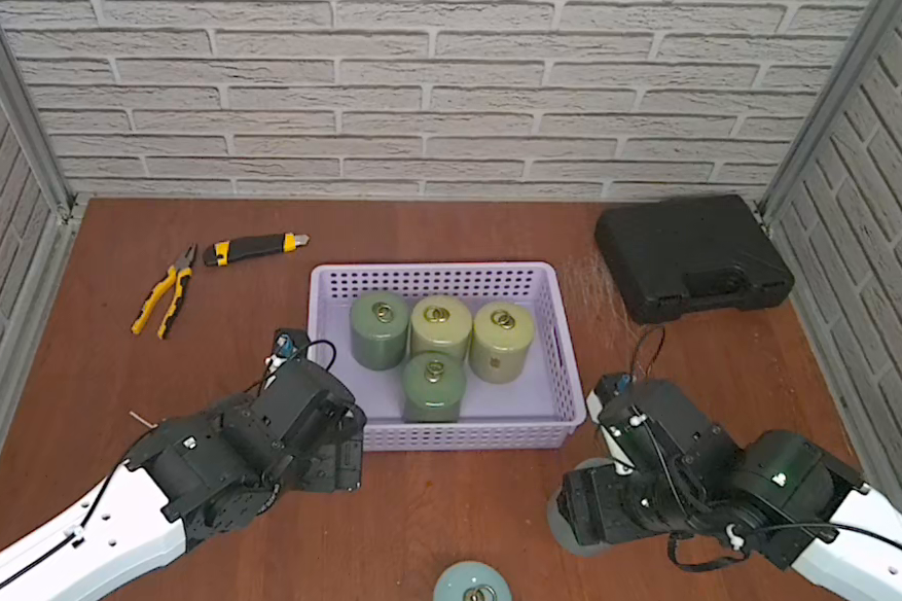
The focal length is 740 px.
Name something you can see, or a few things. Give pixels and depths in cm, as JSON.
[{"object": "black plastic tool case", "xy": [665, 259], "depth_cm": 108.1}, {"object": "yellow black utility knife", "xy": [222, 253], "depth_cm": 113.6}, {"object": "yellow black pliers", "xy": [178, 276], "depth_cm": 110.9}]
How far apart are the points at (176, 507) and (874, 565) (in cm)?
44.7
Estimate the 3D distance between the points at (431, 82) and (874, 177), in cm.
62.4
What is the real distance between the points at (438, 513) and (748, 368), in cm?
48.8
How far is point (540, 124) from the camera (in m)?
1.154
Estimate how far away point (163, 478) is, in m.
0.509
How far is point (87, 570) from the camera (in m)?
0.461
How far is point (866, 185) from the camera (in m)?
1.039
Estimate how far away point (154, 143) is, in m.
1.182
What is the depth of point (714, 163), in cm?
121.1
